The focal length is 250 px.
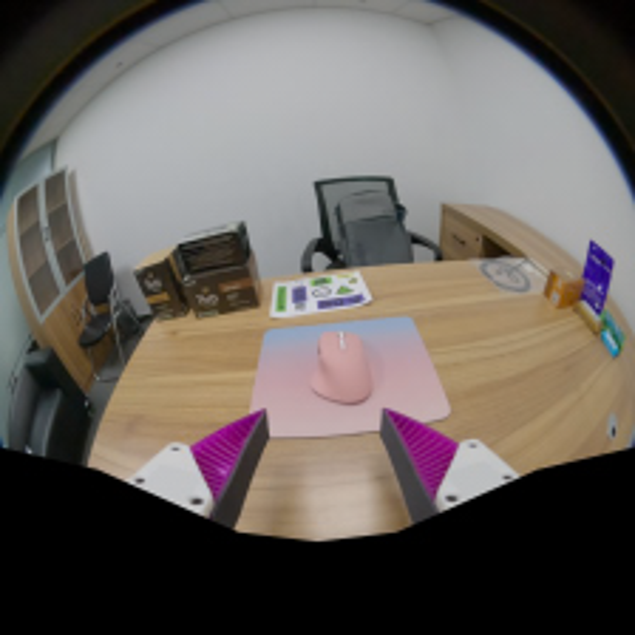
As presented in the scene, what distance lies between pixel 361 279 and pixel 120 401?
573 mm

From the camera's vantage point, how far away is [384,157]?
52.26 inches

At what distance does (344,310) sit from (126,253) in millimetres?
2067

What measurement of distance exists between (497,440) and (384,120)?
1716mm

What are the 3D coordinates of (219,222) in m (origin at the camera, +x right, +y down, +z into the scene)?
(-0.683, -0.655, 1.544)

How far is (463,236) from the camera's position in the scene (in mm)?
1046

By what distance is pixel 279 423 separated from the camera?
0.291m

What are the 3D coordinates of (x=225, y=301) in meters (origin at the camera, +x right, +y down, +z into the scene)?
(-0.192, -0.031, 0.490)

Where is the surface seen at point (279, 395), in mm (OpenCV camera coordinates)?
(-53, 108, 328)

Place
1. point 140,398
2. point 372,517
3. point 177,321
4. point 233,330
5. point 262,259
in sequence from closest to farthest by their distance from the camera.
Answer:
point 372,517
point 140,398
point 233,330
point 177,321
point 262,259

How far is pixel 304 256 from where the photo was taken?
102.9 centimetres

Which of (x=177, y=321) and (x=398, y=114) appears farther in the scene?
(x=398, y=114)

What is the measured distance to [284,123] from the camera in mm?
1179

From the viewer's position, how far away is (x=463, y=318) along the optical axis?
1.338ft

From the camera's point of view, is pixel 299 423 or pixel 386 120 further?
pixel 386 120

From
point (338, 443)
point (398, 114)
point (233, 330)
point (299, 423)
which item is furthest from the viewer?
point (398, 114)

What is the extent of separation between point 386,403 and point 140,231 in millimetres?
2058

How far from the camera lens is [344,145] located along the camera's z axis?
1.288 meters

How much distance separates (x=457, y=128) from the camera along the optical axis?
44.48 inches

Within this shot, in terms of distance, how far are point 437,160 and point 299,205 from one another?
1.040 m

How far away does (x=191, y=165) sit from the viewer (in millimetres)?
1274

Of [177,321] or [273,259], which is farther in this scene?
[273,259]

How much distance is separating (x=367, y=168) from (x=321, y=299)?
1308 mm
